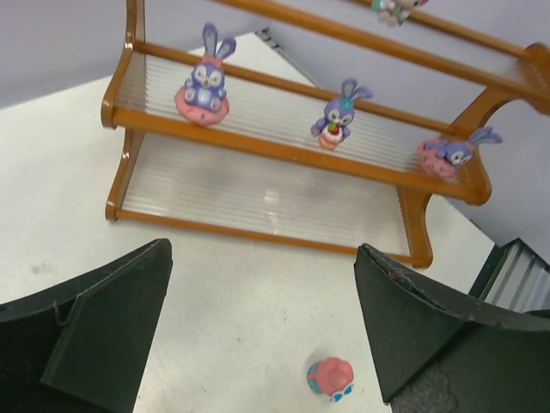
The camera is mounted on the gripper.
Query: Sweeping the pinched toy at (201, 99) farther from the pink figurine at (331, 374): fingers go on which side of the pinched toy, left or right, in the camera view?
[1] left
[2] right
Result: 2
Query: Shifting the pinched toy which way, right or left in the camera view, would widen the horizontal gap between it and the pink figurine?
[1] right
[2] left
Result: 2
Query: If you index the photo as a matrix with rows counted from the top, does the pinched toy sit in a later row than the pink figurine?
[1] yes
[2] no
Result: 2
